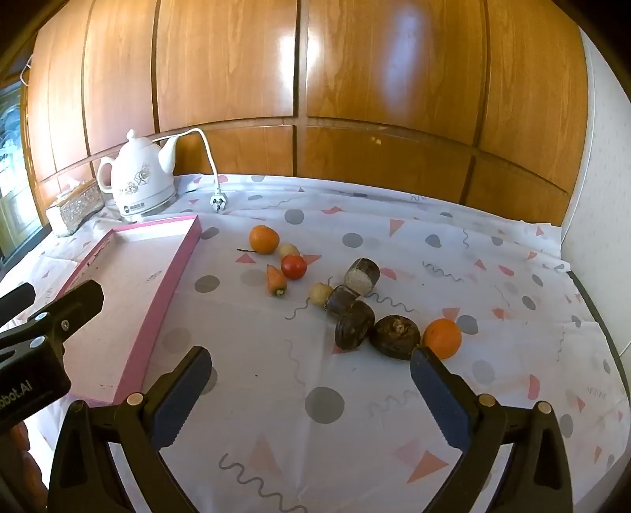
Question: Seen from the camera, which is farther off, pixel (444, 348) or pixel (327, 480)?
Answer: pixel (444, 348)

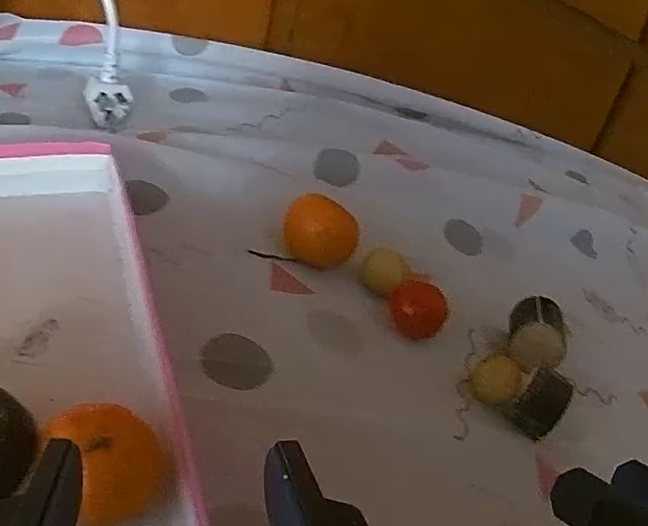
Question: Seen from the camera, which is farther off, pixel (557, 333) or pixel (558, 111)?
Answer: pixel (558, 111)

